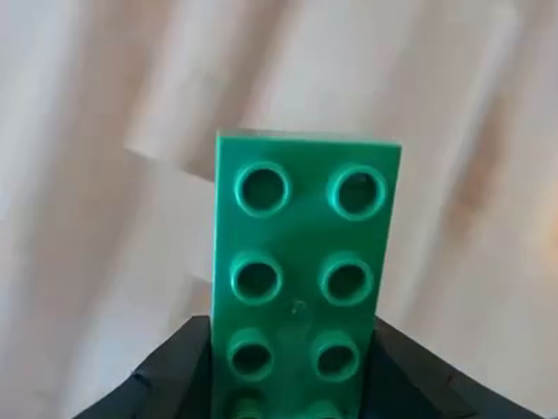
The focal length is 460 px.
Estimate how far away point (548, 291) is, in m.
0.19
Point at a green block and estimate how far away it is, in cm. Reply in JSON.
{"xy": [304, 191], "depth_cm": 7.9}
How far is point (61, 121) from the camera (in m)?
0.19
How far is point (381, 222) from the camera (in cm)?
8.0
